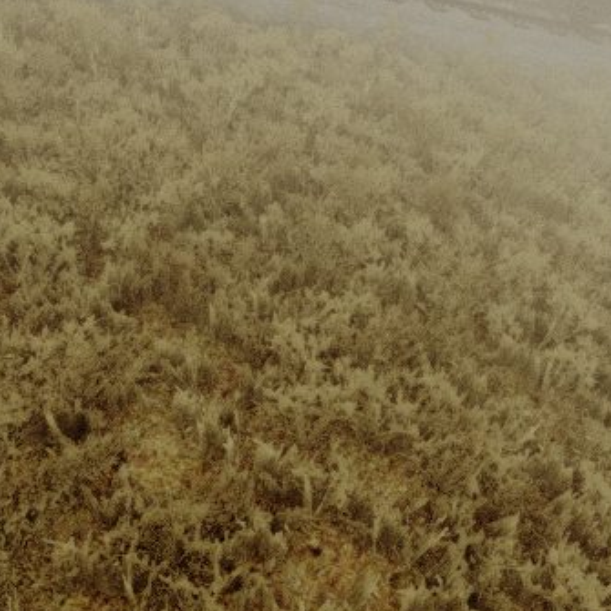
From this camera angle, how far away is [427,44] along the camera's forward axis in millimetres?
9976

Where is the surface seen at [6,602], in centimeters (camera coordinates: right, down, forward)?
(-131, 128, 309)

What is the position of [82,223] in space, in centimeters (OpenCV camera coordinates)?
(-177, -70, 489)

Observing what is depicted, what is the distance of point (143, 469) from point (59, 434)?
21.2 inches

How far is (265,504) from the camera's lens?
386 centimetres

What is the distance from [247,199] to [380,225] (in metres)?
1.33

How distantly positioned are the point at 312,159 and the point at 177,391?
3182mm

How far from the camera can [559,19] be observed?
42.1ft

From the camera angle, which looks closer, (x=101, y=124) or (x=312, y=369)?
(x=312, y=369)

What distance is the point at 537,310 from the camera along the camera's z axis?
5.60 metres

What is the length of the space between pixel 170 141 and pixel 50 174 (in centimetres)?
117

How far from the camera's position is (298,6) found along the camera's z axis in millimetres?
9700

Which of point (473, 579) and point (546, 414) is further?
point (546, 414)

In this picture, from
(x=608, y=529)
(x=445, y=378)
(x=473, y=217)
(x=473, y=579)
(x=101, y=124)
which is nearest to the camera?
(x=473, y=579)

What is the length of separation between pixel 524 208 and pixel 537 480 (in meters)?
3.72

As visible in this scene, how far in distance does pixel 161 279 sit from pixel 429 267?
2572mm

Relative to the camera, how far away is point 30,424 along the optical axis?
379cm

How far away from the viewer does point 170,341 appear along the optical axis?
4293mm

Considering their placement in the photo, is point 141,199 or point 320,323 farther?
point 141,199

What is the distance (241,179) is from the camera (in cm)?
557

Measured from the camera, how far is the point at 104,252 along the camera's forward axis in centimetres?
497

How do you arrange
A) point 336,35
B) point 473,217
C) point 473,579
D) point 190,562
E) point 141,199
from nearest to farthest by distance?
point 190,562 < point 473,579 < point 141,199 < point 473,217 < point 336,35

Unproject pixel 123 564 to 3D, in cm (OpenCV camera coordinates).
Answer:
(-85, 120, 321)
